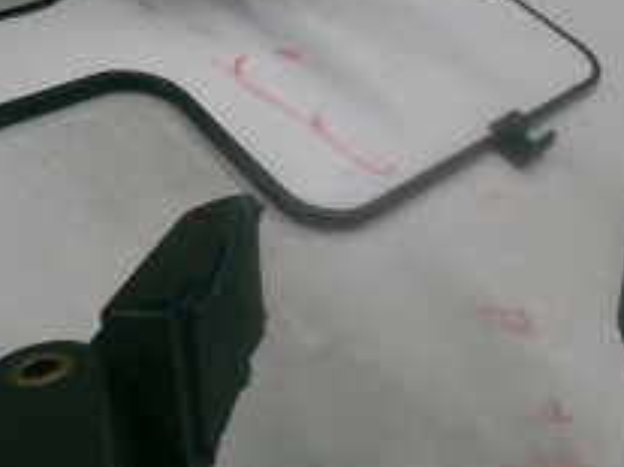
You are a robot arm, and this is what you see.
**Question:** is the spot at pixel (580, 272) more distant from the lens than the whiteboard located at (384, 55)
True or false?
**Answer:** False

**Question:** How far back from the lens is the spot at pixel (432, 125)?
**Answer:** 8.4 in

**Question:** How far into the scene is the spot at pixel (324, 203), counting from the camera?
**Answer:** 7.2 in

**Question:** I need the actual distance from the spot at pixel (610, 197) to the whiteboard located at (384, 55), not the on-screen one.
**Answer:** 3.7 in

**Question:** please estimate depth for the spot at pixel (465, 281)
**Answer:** 7.1 in

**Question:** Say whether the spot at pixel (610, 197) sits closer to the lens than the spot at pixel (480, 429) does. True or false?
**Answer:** False

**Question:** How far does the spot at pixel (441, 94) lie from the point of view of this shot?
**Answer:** 8.8 in

